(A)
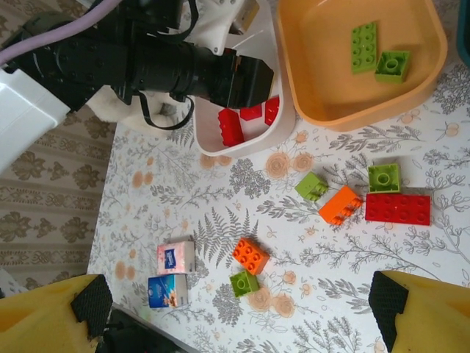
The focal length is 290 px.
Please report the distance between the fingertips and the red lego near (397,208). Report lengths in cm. 28.0 cm
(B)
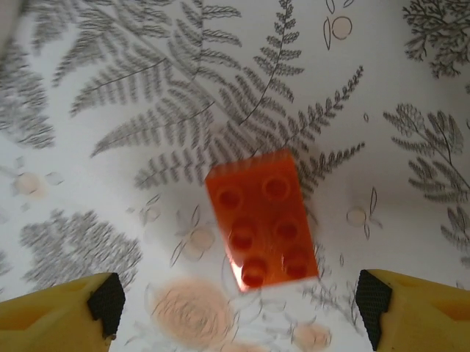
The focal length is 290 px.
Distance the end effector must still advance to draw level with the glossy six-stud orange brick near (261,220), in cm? 1.6 cm
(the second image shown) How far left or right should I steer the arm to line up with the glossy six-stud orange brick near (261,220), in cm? right by 0.7 cm
